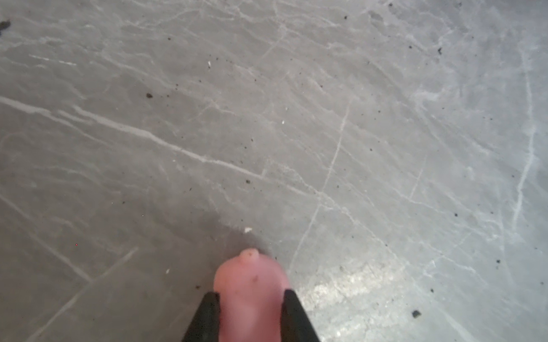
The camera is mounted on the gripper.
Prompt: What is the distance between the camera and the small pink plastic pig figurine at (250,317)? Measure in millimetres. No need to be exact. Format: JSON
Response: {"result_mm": 101}

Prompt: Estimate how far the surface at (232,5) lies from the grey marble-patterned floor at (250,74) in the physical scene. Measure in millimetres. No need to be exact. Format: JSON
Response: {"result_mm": 31}

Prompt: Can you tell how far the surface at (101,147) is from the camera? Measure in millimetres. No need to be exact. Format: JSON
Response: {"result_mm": 112}

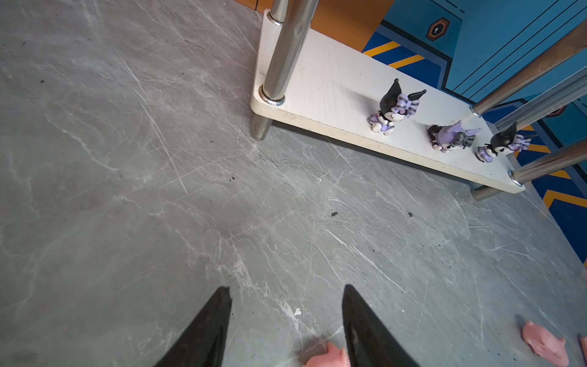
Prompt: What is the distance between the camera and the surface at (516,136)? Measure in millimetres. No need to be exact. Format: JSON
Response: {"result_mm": 303}

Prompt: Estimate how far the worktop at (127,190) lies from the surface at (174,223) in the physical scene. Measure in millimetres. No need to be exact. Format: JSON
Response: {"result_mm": 53}

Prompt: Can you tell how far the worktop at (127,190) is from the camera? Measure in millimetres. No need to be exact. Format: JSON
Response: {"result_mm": 195}

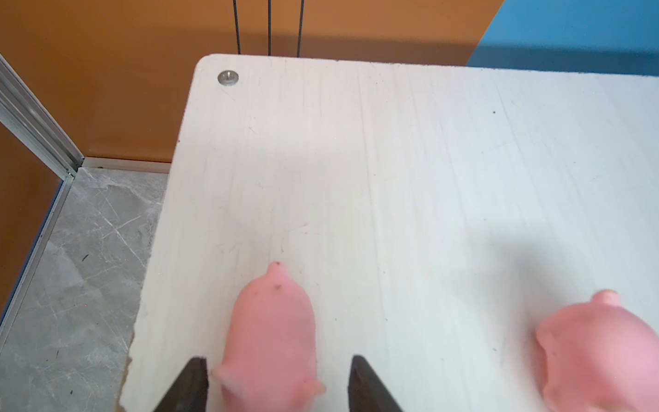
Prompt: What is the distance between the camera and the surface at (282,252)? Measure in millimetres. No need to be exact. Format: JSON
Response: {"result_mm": 131}

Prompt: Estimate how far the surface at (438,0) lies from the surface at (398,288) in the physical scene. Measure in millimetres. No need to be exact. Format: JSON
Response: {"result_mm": 314}

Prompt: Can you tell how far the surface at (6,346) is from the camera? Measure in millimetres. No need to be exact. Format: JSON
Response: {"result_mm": 363}

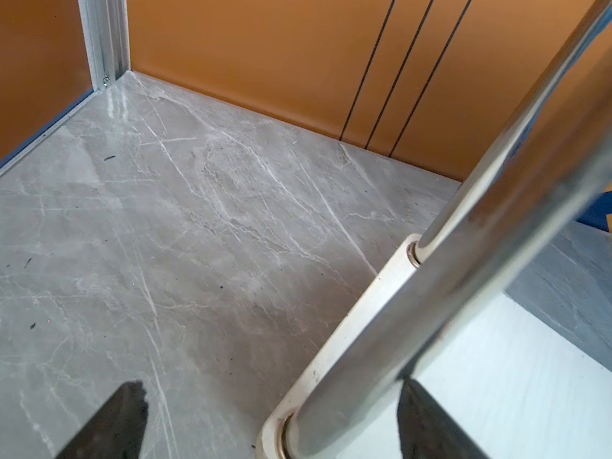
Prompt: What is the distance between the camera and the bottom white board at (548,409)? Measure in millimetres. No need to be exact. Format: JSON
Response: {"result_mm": 245}

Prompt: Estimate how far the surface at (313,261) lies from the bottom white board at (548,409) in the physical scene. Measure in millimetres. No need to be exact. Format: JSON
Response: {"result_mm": 188}

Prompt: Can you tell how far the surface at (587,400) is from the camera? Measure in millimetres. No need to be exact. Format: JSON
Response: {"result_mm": 263}

